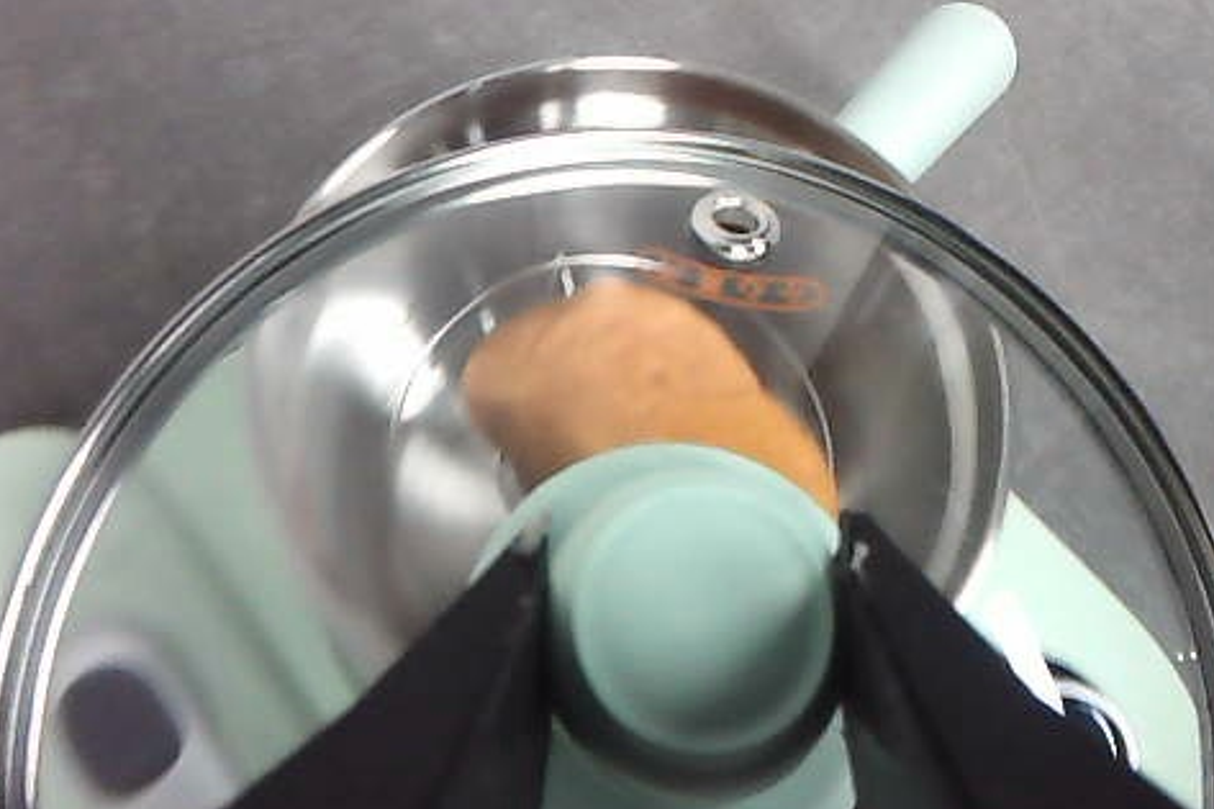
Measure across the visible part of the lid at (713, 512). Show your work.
Real size ≈ 15.1 cm
Edge pixels: (47, 512), (1197, 512)
Size in the image = 1197 - 47 = 1150 px
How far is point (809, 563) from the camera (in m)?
0.111
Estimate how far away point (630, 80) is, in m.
0.278
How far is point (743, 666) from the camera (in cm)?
10.5
